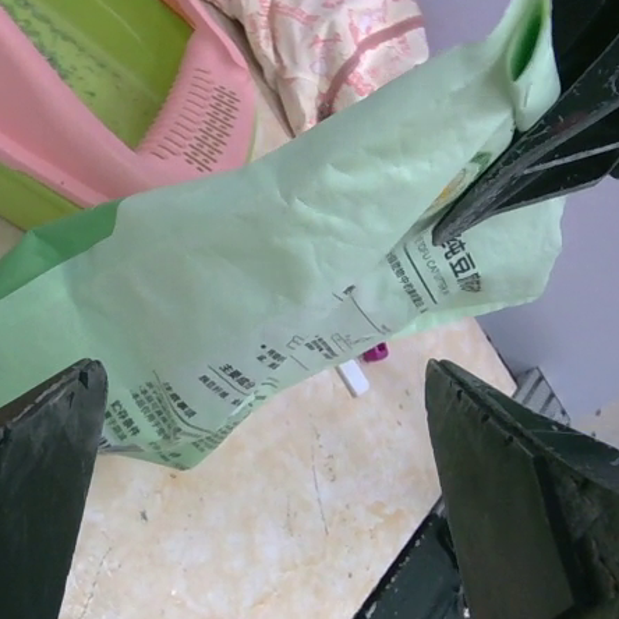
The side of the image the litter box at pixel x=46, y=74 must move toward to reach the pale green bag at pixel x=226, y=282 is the right.
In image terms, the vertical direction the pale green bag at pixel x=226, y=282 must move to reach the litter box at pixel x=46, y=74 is up.
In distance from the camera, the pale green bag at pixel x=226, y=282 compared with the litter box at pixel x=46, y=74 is closer.
